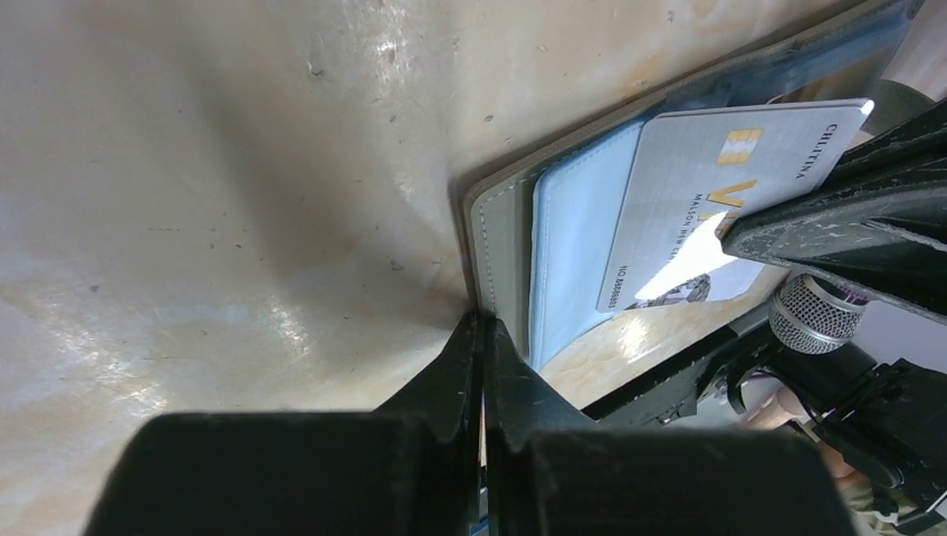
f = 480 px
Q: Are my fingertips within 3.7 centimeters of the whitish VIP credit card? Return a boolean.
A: False
